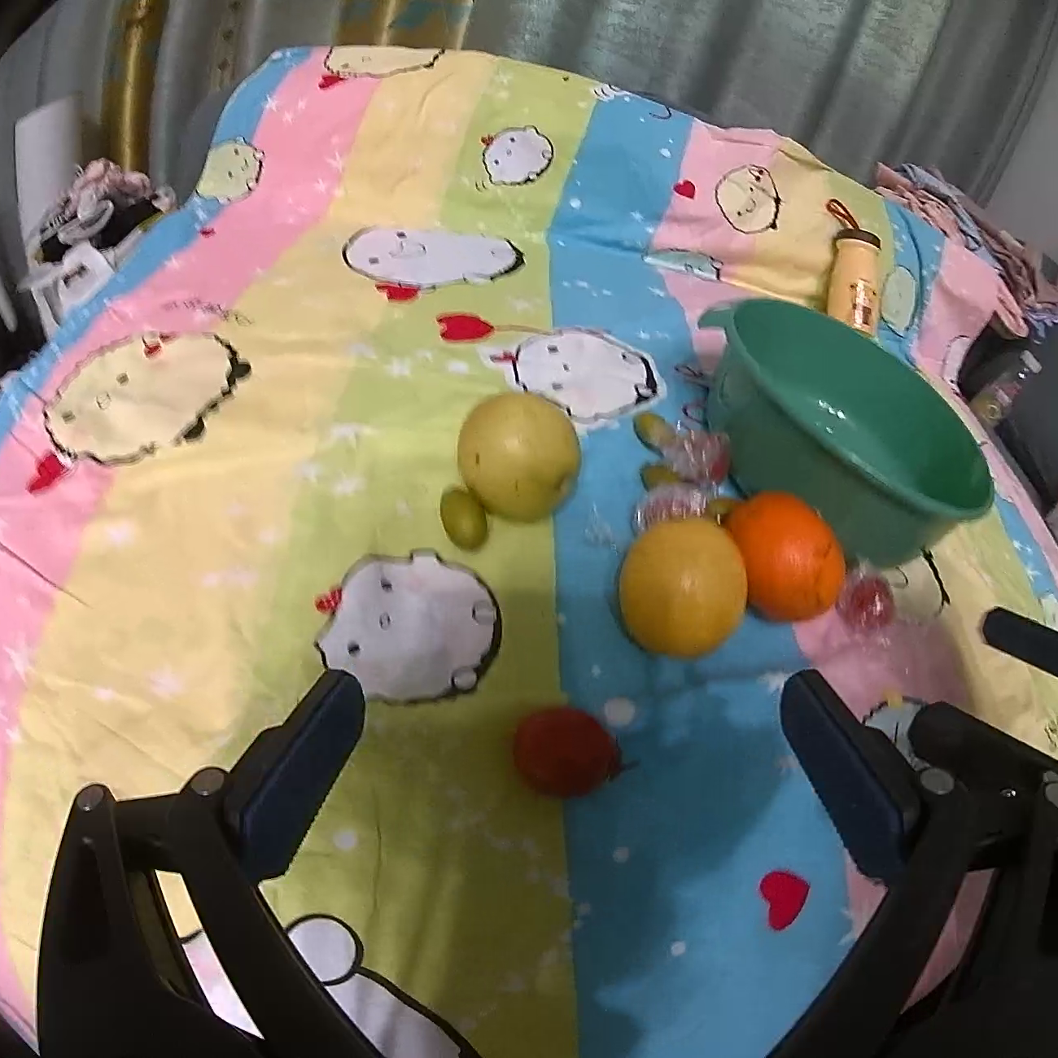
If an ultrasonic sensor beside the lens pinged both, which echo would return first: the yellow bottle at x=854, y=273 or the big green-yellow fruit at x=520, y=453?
The big green-yellow fruit.

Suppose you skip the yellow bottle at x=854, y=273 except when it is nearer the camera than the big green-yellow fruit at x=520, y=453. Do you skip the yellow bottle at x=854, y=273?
Yes.

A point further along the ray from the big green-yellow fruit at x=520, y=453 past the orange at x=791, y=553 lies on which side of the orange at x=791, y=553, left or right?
Right.

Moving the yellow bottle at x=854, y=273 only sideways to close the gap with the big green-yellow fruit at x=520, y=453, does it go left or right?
Left.

